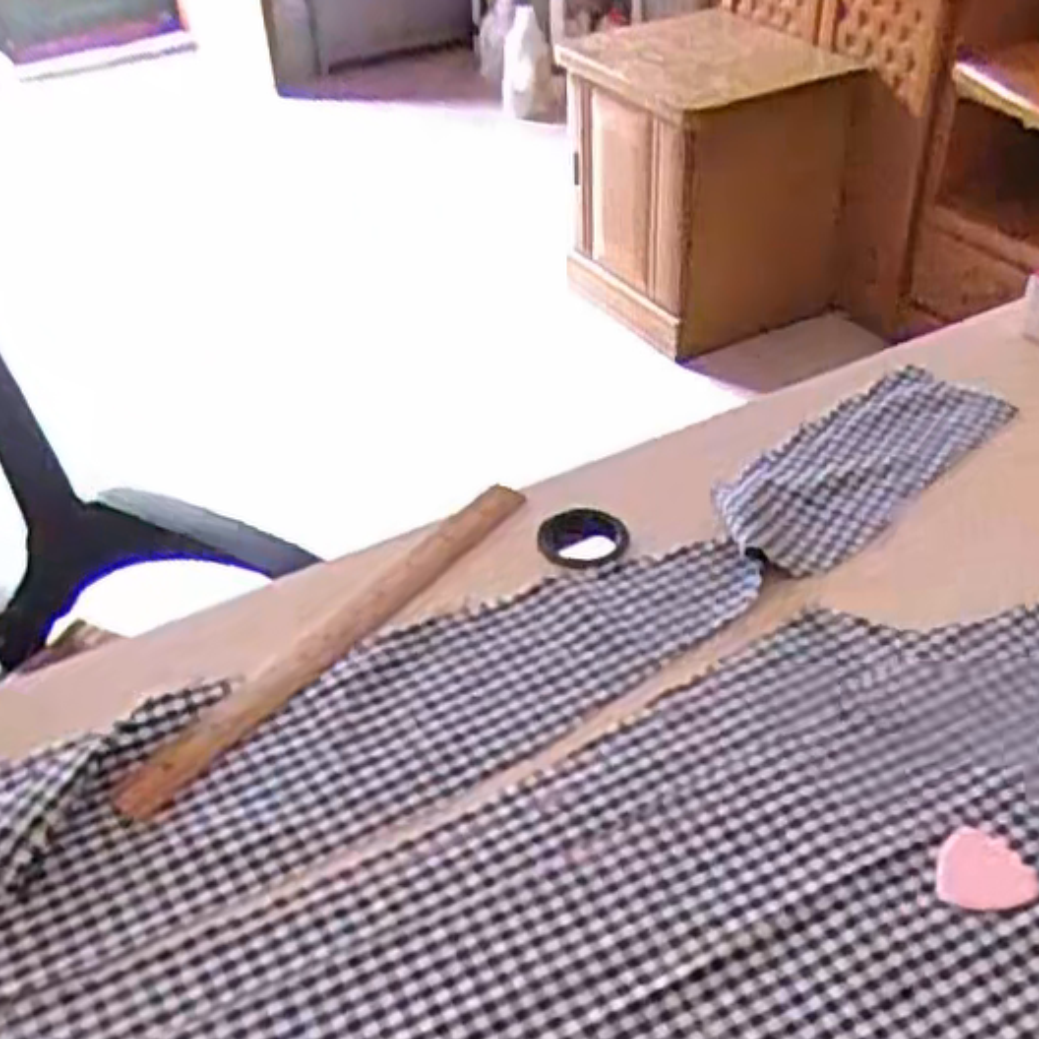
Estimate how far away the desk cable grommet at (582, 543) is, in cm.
78.7
